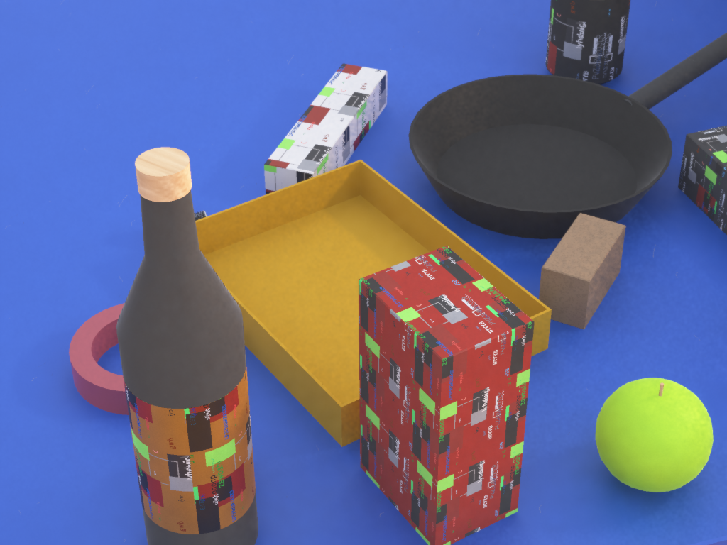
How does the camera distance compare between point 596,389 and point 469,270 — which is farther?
point 596,389

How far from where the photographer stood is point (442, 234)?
117.6 centimetres

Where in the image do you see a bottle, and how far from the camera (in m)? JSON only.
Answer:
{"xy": [185, 375], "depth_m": 0.816}

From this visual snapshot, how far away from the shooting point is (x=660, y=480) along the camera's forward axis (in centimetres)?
94.3

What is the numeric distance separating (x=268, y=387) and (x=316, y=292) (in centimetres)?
11.9

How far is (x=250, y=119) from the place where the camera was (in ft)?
4.559

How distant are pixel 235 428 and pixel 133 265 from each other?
0.369 meters

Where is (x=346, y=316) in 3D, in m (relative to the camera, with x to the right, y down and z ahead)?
(-0.014, 0.036, 1.134)

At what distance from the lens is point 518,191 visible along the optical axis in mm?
1276

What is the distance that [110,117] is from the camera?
1394 millimetres

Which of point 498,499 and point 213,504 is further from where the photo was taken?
point 498,499

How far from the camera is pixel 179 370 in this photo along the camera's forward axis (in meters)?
0.813

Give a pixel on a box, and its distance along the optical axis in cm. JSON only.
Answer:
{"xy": [329, 127], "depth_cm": 130.1}

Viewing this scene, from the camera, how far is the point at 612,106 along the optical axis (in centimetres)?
134.1

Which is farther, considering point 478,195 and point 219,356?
point 478,195

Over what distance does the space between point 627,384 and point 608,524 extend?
98mm

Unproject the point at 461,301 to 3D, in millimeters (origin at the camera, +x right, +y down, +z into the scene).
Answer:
(62, 18, 878)

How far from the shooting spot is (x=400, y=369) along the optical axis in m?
0.888

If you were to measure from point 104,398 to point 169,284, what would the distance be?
0.891 feet
